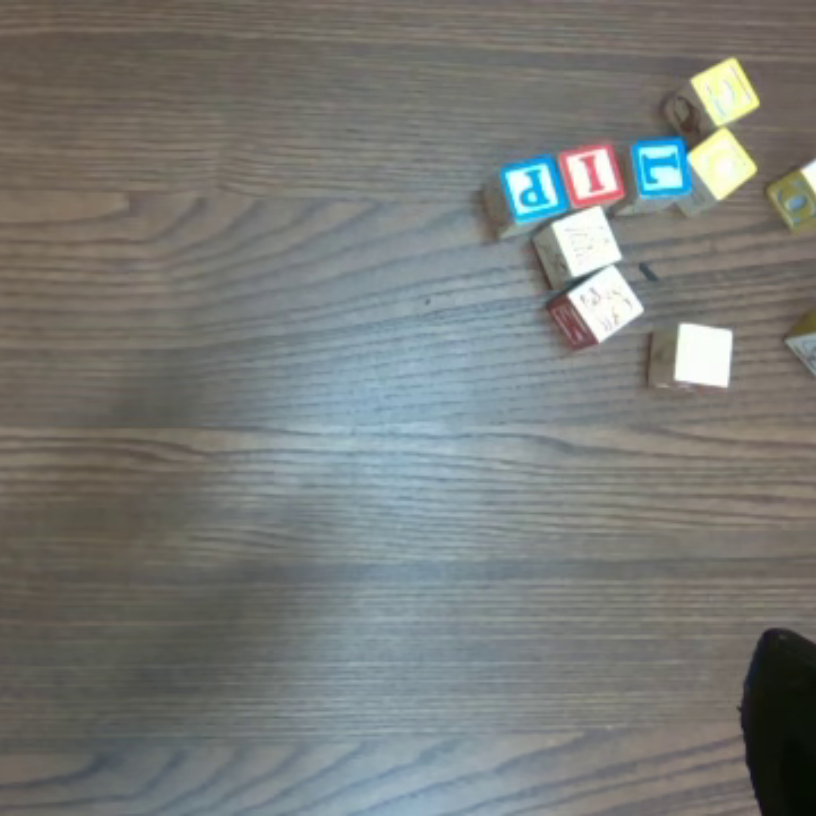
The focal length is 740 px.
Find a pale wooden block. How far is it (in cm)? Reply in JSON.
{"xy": [576, 245], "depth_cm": 37.7}
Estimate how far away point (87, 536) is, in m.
0.370
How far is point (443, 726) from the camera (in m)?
0.384
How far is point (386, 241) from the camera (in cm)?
39.7
